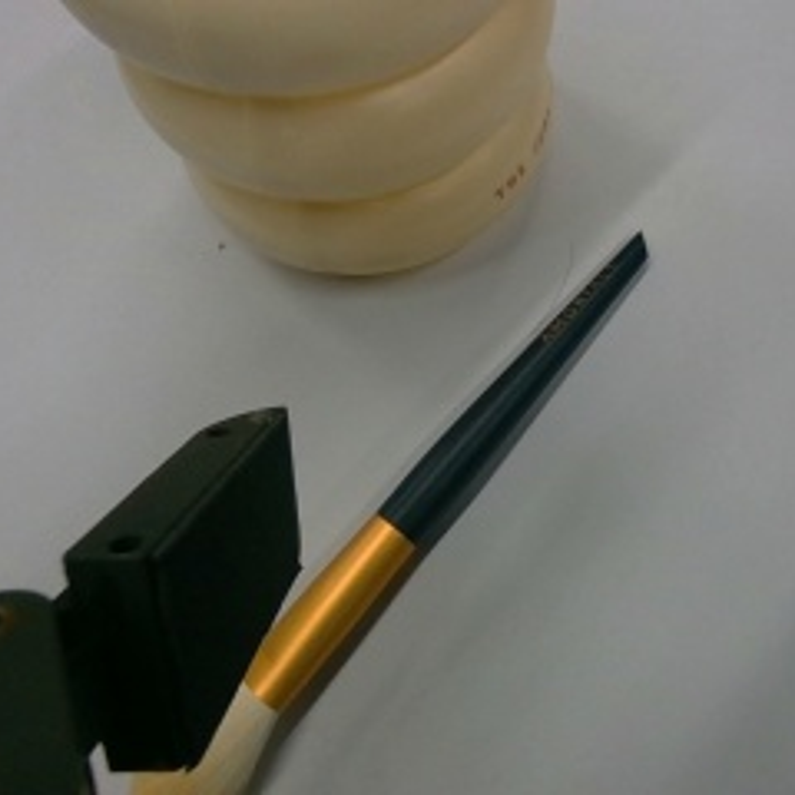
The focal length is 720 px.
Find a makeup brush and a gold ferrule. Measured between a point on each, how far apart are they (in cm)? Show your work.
Makeup brush: pixel (462, 458), depth ~ 17.6 cm
Gold ferrule: pixel (339, 597), depth ~ 16.2 cm
Difference across the image ~ 4.0 cm
Depth difference = 17.6 - 16.2 = 1.4 cm
Straight-line distance = sqrt(difference across the image**2 + depth difference**2) = sqrt(4.0**2 + 1.4**2) = 4.2 cm
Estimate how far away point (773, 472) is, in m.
0.173
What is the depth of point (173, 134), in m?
0.155
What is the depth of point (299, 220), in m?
0.175
